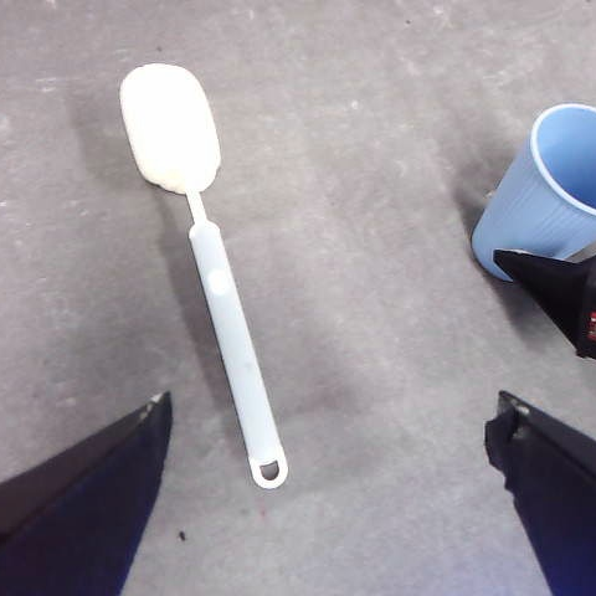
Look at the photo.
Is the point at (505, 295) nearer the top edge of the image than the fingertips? yes
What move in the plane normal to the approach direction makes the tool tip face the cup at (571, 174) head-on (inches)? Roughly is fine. 6 to the right, 1 up
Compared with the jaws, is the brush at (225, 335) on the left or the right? left
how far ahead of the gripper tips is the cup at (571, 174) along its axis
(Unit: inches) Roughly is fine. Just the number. 11
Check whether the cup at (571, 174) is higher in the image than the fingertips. yes
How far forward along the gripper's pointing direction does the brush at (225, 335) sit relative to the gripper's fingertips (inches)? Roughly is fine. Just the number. 7
